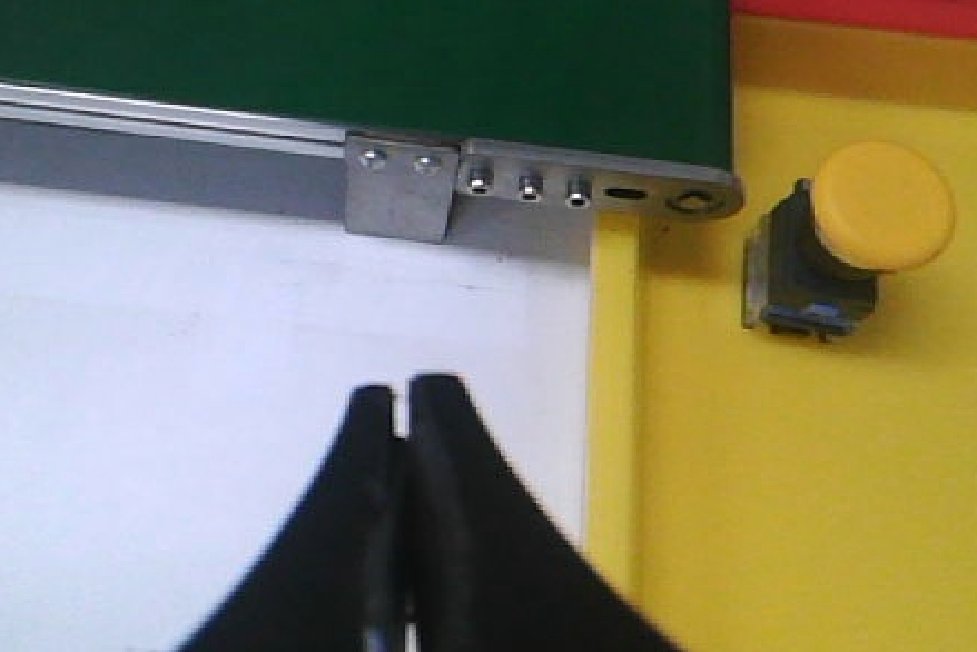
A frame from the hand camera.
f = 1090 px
For alignment with the yellow button at pixel (882, 203), would you move the gripper left or right?
A: left B: right
Answer:
B
Where's the yellow tray at pixel (866, 521) relative to you, gripper frame, all three ways?
A: left 13.7 centimetres, up 14.5 centimetres, forward 17.7 centimetres B: left 13.7 centimetres, down 14.5 centimetres, forward 17.7 centimetres C: right 13.7 centimetres, down 14.5 centimetres, forward 17.7 centimetres D: right 13.7 centimetres, up 14.5 centimetres, forward 17.7 centimetres
Answer:
C
